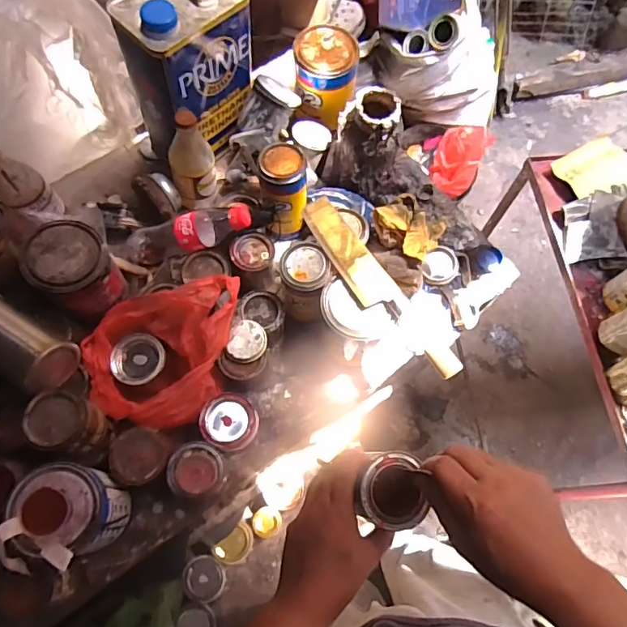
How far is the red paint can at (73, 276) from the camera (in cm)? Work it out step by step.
Opposite edges: (34, 232), (120, 300)
Actual span ≈ 15.5 cm
Span in pixels = √((120 - 34)² + (300 - 232)²) = 110 px
Focal length ≈ 470 px
Depth = focal length · actual span / span in pixels = 470 · 15.5 / 110 = 66.2 cm
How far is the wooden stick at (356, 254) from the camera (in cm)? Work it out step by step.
Opposite edges: (312, 202), (397, 315)
Actual span ≈ 18.9 cm
Span in pixels = √((397 - 312)² + (315 - 202)²) = 141 px
Depth = focal length · actual span / span in pixels = 470 · 18.9 / 141 = 63.0 cm
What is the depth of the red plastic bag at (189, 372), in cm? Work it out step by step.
Opposite edges: (80, 344), (227, 344)
Actual span ≈ 19.9 cm
Span in pixels = 227 - 80 = 147 px
Depth = focal length · actual span / span in pixels = 470 · 19.9 / 147 = 63.6 cm
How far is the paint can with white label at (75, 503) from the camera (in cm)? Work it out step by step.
Opposite edges: (15, 486), (126, 526)
Actual span ≈ 14.1 cm
Span in pixels = √((126 - 15)² + (526 - 486)²) = 118 px
Depth = focal length · actual span / span in pixels = 470 · 14.1 / 118 = 56.2 cm
